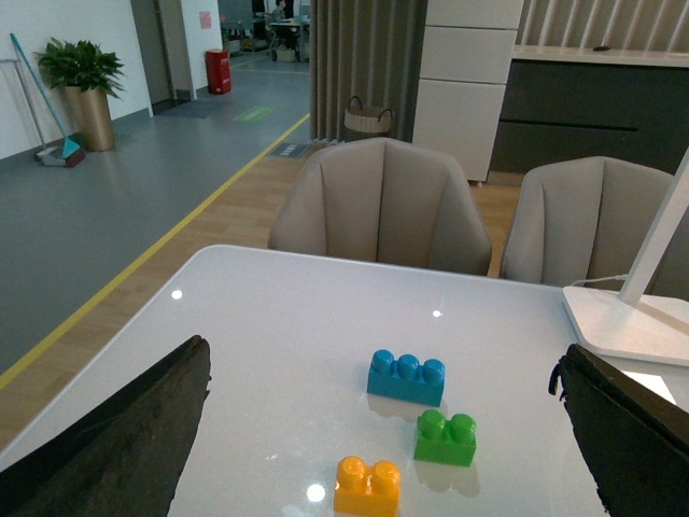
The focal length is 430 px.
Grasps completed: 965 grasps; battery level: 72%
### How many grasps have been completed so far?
965 grasps

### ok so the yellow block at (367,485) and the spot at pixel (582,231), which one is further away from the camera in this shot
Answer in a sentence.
Between the spot at pixel (582,231) and the yellow block at (367,485), the one that lies farther from the camera is the spot at pixel (582,231).

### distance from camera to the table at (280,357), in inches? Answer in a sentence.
In this image, the depth of the table at (280,357) is roughly 24.3 in.

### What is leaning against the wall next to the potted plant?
A broom with a blue handle

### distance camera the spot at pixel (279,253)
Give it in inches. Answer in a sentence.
The spot at pixel (279,253) lies at roughly 35.1 in from the camera.

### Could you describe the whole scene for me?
Three toy building bricks sit on a shiny white table, with dark gripper fingers reaching in from both sides. Padded chairs stand behind the table, and the white base of what looks like a lamp is on the right. Farther back are cabinets, a curtain, a potted plant and a grey floor with a yellow line.

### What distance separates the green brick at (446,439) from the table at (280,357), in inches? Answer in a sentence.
Measured point to point, the green brick at (446,439) and the table at (280,357) are 10.4 in apart.

